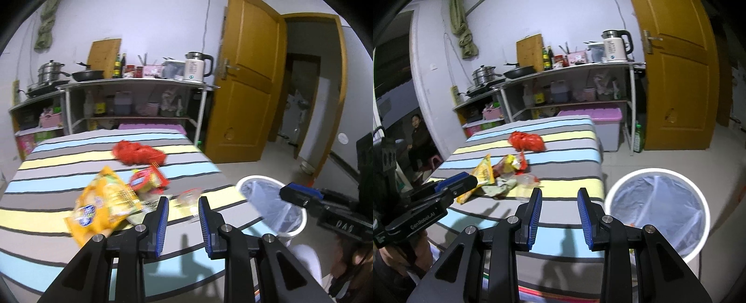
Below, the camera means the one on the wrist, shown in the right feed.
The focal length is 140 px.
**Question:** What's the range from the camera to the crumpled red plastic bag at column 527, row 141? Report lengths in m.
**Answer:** 0.380 m from the camera.

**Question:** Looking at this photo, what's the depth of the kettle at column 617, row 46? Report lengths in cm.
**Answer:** About 64.2 cm from the camera.

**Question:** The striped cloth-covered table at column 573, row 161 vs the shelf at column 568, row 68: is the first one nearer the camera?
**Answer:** yep

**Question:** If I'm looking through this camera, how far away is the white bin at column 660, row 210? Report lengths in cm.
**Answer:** Maybe 29.9 cm.

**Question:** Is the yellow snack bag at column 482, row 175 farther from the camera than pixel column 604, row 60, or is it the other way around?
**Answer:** Pixel column 604, row 60, it's more distant.

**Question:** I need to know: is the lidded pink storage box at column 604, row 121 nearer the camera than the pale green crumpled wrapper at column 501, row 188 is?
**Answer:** nope

